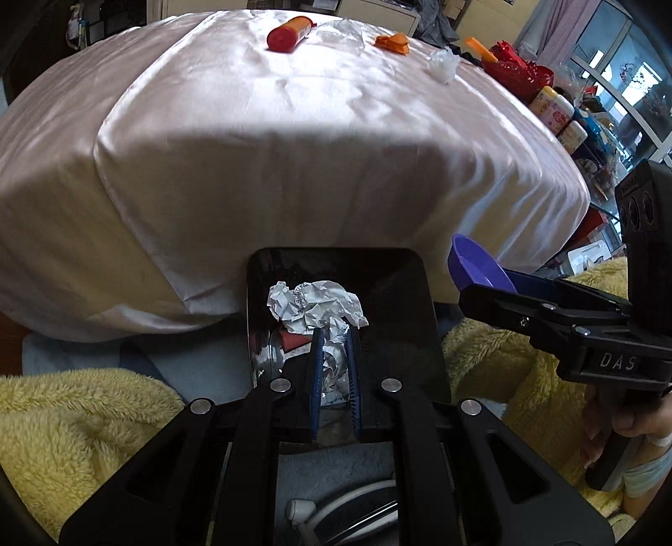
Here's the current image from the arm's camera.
1. Could you estimate how far the surface at (282, 271) is from the camera?
approx. 24.1 cm
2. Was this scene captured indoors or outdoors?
Indoors
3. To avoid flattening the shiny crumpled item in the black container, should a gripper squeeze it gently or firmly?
Gently
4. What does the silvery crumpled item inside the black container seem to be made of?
It seems to be made of metal foil.
